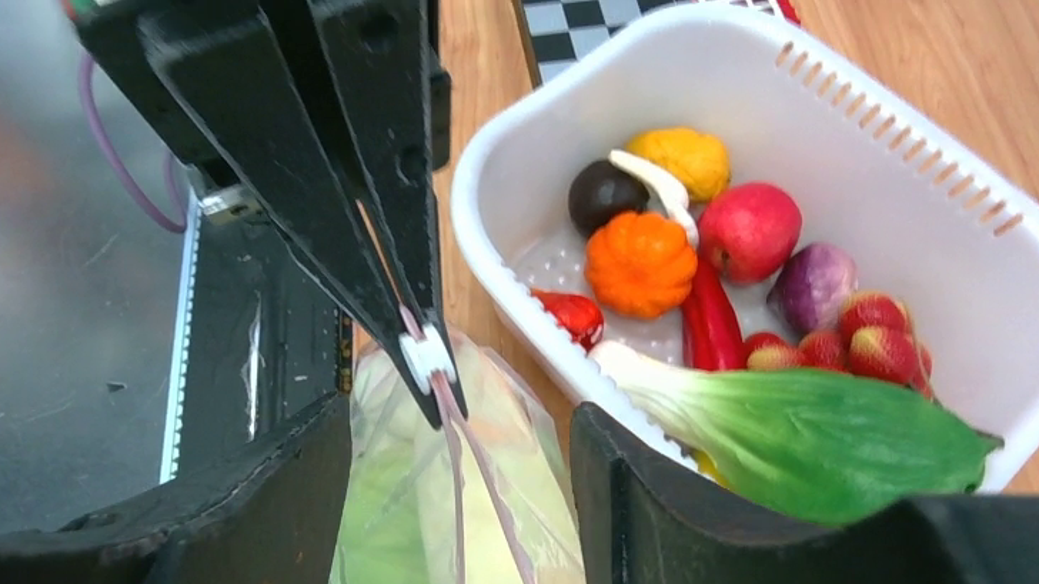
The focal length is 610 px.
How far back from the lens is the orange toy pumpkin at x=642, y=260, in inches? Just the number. 17.1
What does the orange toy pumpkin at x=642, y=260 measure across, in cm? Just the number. 7.6
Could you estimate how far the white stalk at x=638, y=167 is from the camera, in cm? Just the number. 46.4
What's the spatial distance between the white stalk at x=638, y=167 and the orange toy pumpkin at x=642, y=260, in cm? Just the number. 8.1
